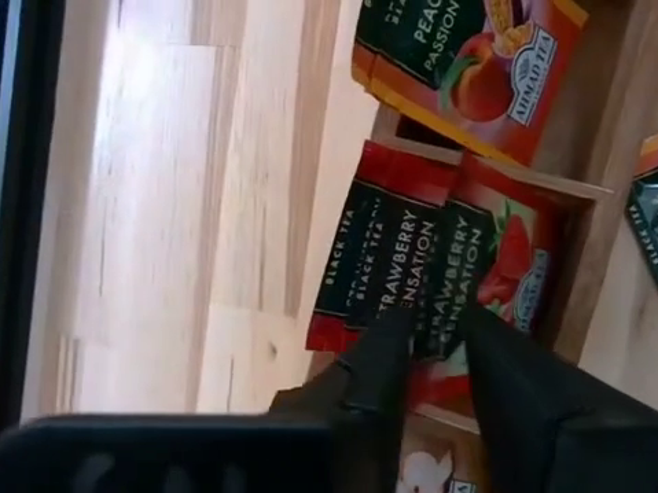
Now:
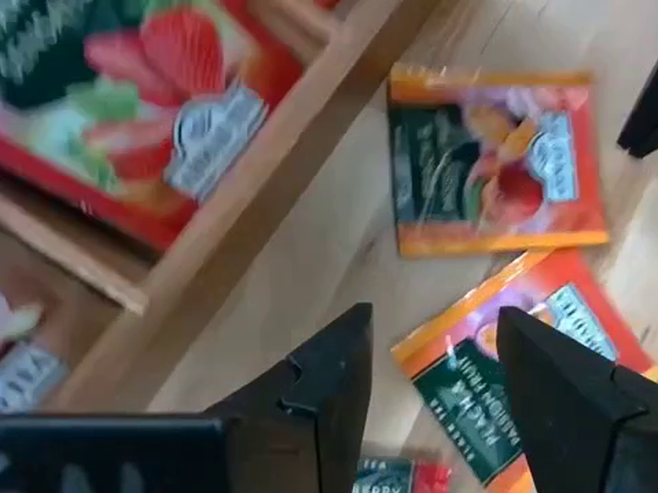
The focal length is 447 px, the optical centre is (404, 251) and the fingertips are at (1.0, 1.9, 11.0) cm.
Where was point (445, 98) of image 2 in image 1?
out of view
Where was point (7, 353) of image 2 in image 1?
[448, 490]
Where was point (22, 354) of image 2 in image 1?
[451, 488]
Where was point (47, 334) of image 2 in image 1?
[461, 471]
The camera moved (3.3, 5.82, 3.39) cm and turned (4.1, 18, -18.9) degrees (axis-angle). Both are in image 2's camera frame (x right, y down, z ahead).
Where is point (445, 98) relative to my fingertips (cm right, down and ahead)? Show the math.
Match in image 1: out of view, so can't triangulate
Estimated depth: about 15.9 cm
Right of the camera = (x - centre x) * depth / focal length = (445 - 404) * 15.9 / 447 = 1.5 cm
Down from the camera = (y - centre y) * depth / focal length = (98 - 251) * 15.9 / 447 = -5.4 cm
Offset = (right, down, depth) - fingertips = (1.5, -5.4, 15.9) - (1.0, 1.9, 11.0) = (0.5, -7.3, 4.9) cm
Would closing now pinch that exact spot? no
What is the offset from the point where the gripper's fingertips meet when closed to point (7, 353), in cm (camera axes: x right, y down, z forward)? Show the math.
Match in image 1: (448, 490)
Lens distortion: small
Corrected for the turn = (448, 490) rotated by (-4.1, -18, 18.9) degrees = (213, 523)
Disparity in x = 213 - 7 = 206 px
Pixels from centre = 213 - 404 = -191 px
Depth = (focal length * move right - pixels from centre * move ahead) / disparity = (447 * 3.3 - (-191) * 3.39) / 206 = (1475.1 - (-647.49)) / 206 = 2122.59 / 206 = 10.3 cm
Right of the camera: about -9.3 cm
Down from the camera: about 2.4 cm
Offset = (right, down, depth) - fingertips = (-9.3, 2.4, 10.3) - (1.0, 1.9, 11.0) = (-10.3, 0.5, -0.7) cm
Would closing now pinch that exact spot? no
